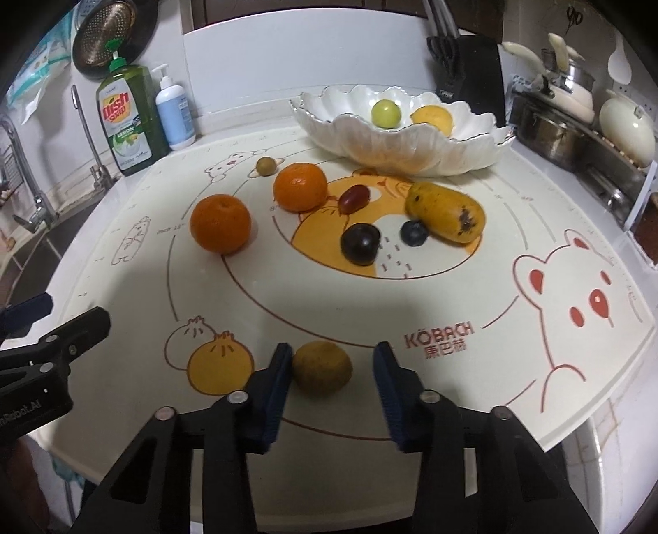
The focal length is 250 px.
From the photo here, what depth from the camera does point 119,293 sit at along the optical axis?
16.3 cm

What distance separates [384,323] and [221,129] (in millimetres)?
513

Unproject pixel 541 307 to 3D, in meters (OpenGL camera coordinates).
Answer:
(0.158, -0.019, -0.142)

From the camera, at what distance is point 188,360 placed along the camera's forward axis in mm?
130

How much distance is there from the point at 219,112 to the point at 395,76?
1.243ft

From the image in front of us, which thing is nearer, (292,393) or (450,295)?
(292,393)

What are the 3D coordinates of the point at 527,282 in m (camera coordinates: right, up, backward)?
(0.154, 0.000, -0.158)

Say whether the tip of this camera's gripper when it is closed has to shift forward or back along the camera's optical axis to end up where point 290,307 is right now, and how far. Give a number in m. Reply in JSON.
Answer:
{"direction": "forward", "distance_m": 0.023}

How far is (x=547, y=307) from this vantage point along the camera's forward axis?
0.142 metres

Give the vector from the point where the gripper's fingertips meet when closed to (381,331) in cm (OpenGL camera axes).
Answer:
(2.6, 0.9, -1.1)

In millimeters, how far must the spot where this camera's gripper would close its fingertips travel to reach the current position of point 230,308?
73

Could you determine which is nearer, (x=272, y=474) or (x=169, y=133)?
(x=272, y=474)

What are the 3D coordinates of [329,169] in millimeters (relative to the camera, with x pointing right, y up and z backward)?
(-4, 127, -264)

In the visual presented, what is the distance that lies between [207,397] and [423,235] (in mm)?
177

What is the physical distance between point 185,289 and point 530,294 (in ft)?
0.851

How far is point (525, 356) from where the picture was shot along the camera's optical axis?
121 millimetres

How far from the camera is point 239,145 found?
341 millimetres

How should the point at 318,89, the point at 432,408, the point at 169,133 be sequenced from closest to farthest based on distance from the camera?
the point at 432,408
the point at 169,133
the point at 318,89

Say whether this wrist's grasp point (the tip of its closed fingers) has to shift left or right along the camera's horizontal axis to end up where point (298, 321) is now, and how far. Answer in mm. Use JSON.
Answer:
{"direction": "left", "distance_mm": 21}

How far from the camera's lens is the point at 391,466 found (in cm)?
9.4

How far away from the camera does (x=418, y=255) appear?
0.580ft

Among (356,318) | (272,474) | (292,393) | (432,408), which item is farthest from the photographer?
(356,318)

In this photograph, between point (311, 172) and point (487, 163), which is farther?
point (487, 163)

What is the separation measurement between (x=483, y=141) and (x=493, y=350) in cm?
17.7

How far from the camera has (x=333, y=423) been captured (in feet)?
0.358

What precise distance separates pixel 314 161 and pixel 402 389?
27.5 centimetres

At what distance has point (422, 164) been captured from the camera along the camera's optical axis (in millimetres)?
206
